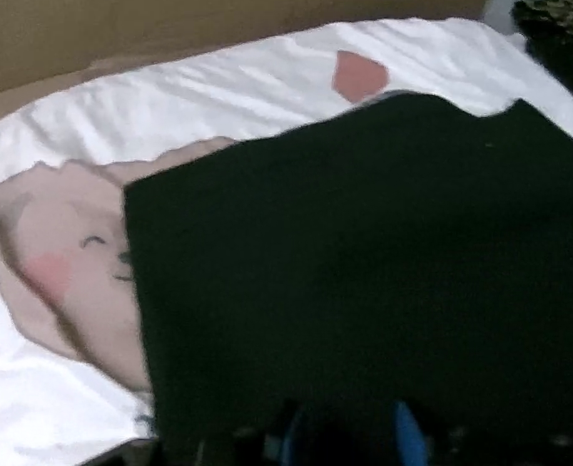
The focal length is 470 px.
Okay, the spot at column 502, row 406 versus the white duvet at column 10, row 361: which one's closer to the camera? spot at column 502, row 406
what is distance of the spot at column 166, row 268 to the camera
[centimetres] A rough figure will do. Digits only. 22
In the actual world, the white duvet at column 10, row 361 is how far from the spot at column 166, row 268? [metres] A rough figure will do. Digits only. 0.10
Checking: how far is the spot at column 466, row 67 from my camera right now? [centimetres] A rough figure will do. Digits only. 39
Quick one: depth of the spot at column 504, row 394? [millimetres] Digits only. 179
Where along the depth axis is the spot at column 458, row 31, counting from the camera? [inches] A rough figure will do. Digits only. 16
